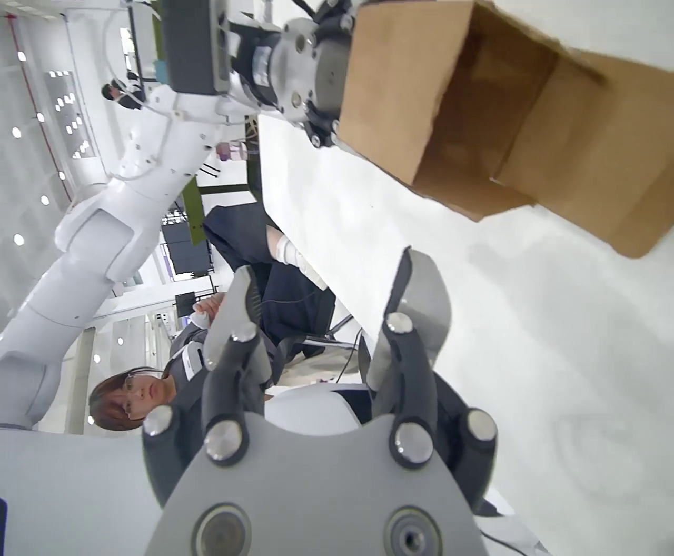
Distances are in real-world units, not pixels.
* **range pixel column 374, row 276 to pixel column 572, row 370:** 8.3 inches
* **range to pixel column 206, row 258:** 202.6 inches
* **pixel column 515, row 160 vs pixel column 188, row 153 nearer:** pixel column 515, row 160
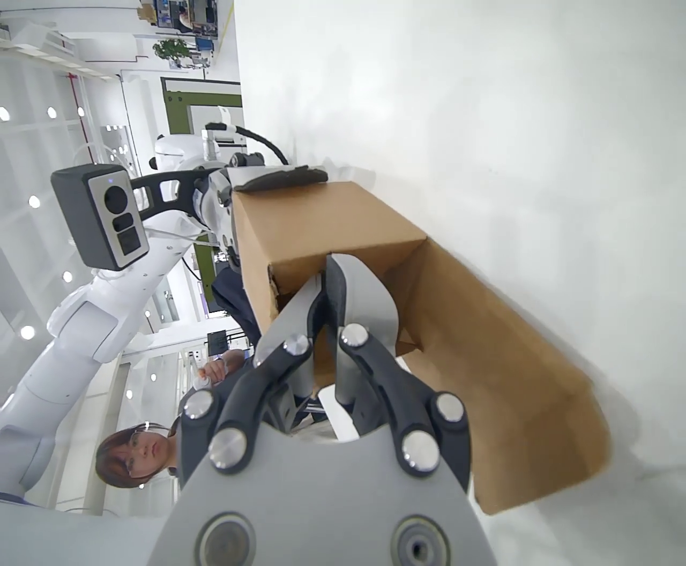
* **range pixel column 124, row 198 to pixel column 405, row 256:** 7.4 inches
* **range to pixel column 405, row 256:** 5.0 inches
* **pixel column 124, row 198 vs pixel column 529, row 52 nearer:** pixel column 529, row 52
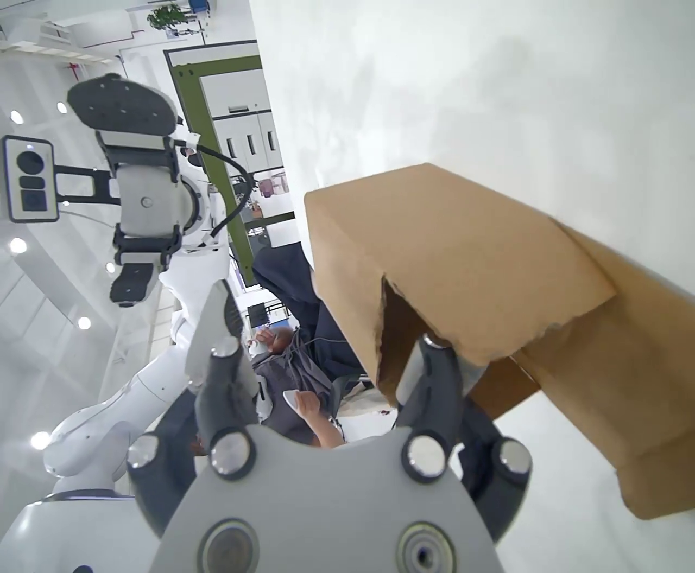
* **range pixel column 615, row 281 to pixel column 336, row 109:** 9.5 inches
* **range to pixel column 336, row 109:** 9.3 inches
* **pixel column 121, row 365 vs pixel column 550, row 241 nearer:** pixel column 550, row 241
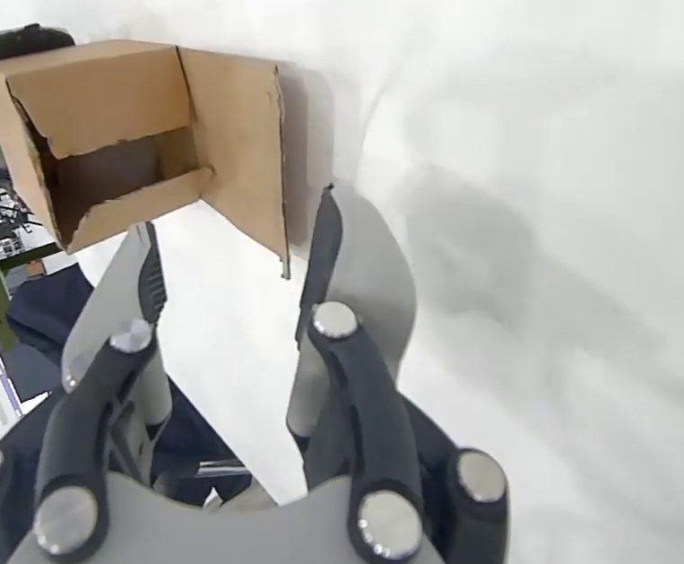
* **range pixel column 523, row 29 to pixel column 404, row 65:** 1.1 inches
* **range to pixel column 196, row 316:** 12.4 inches
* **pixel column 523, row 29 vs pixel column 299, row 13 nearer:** pixel column 523, row 29
